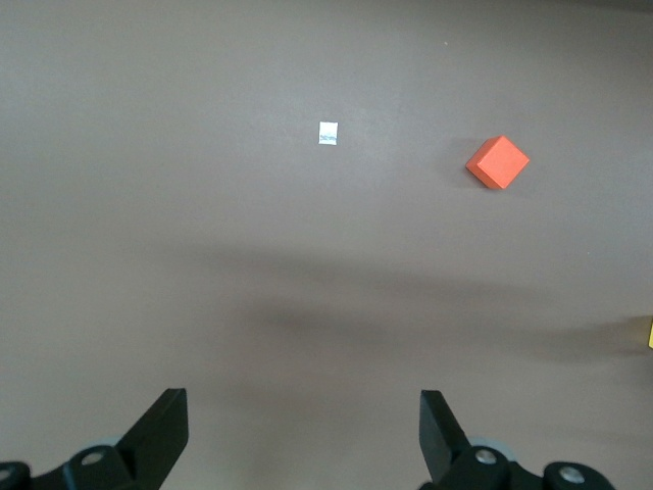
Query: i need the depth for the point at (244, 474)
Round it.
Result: That's 64 cm.
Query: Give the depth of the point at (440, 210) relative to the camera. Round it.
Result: Roughly 56 cm.
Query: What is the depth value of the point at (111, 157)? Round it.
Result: The point at (111, 157) sits about 55 cm away.
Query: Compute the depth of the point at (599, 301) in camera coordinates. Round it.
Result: Around 58 cm.
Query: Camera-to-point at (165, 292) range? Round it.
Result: About 59 cm from the camera.
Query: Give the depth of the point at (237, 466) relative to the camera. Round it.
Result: Maybe 63 cm.
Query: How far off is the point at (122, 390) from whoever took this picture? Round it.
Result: The point at (122, 390) sits about 61 cm away.
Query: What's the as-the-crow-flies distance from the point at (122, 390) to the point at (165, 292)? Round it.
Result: Around 18 cm.
